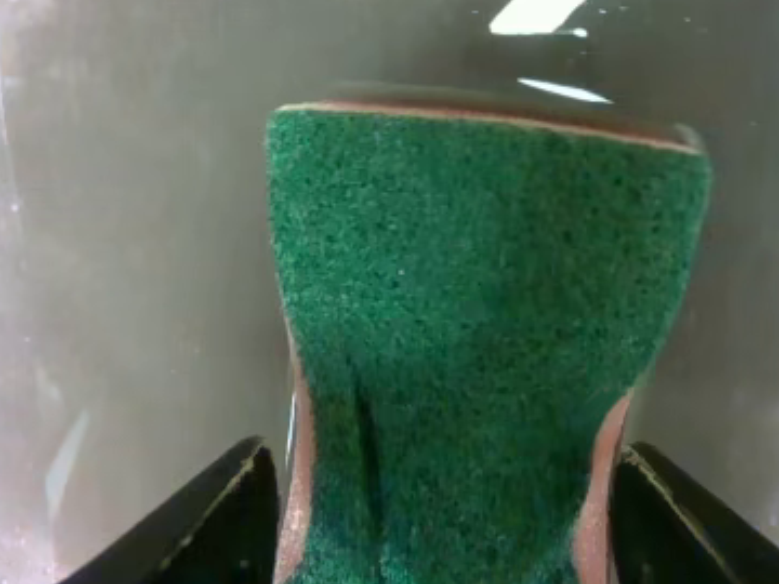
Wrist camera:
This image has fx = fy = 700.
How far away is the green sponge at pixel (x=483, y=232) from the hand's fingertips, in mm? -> 35mm
